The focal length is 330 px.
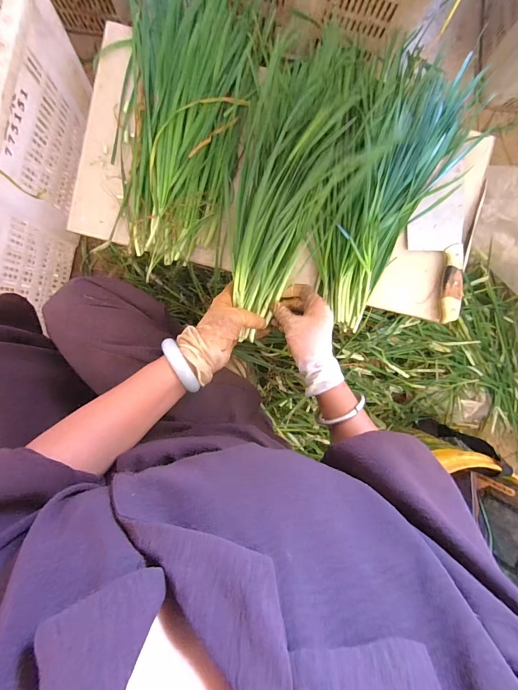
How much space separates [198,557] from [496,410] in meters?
0.870

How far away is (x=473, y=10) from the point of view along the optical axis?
2.636 feet

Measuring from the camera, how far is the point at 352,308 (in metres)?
0.522

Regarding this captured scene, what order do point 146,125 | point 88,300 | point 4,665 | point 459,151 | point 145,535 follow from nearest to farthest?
point 4,665 < point 145,535 < point 88,300 < point 146,125 < point 459,151

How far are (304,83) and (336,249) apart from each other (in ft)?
0.862

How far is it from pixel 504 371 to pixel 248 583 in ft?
2.785

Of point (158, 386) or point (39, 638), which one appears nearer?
point (39, 638)

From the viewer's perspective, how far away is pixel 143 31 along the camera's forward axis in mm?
494

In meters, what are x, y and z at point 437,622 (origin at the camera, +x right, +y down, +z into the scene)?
(0.090, 0.140, 0.166)

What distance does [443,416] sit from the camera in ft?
2.633

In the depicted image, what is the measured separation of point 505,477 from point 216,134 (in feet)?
2.508

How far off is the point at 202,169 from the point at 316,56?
0.254m

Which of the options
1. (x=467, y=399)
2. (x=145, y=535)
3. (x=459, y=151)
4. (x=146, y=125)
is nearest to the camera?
(x=145, y=535)

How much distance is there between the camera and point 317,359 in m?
0.392

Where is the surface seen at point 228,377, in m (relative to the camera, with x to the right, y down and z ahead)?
(-0.044, 0.046, 0.471)

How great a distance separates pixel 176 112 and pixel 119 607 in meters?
0.565

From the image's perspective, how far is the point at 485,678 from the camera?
14.2 cm

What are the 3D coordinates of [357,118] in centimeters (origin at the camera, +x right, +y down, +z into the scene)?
(15.2, -35.1, 51.5)

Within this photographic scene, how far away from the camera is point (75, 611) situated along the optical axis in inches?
5.78

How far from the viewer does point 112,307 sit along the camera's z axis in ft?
1.323

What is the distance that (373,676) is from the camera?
143 millimetres

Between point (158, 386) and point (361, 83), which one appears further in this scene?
point (361, 83)

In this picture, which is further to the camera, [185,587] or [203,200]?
[203,200]
